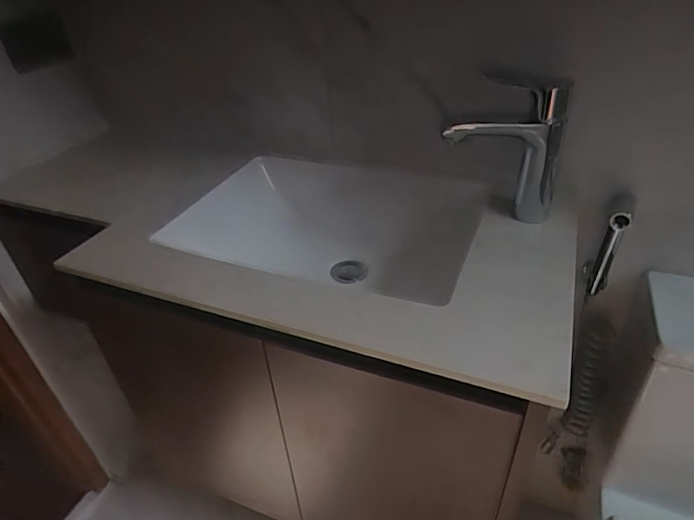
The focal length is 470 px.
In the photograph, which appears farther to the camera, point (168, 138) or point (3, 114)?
point (168, 138)

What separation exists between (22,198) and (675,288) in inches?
40.33

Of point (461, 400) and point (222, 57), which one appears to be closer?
point (461, 400)

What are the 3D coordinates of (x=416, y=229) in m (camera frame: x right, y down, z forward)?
(0.116, -0.050, 0.781)

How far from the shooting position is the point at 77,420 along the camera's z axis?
104.2cm

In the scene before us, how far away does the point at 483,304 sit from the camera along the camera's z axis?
0.484 m

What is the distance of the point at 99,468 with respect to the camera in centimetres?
117.1

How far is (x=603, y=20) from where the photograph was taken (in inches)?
21.39

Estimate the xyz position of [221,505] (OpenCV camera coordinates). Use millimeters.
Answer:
(-308, 603, 1146)

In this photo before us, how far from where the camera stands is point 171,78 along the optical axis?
91.5 centimetres

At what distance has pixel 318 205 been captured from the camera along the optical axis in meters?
0.828

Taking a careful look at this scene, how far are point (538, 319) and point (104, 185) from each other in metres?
0.695

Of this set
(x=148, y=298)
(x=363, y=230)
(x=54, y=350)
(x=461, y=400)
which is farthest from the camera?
(x=54, y=350)

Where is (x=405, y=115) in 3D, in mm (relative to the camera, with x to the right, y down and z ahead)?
(103, -252, 816)

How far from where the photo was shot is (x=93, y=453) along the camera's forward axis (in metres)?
1.156

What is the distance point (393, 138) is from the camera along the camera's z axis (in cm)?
87.4

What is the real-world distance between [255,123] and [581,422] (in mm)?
818

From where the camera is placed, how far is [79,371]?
100.5 cm

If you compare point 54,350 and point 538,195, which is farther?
point 54,350

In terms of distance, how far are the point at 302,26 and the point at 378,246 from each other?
382mm

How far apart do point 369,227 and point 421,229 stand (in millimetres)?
94

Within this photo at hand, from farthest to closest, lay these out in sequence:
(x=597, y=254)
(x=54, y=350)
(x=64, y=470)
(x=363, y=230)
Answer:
1. (x=64, y=470)
2. (x=54, y=350)
3. (x=363, y=230)
4. (x=597, y=254)

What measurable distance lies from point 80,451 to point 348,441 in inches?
34.23
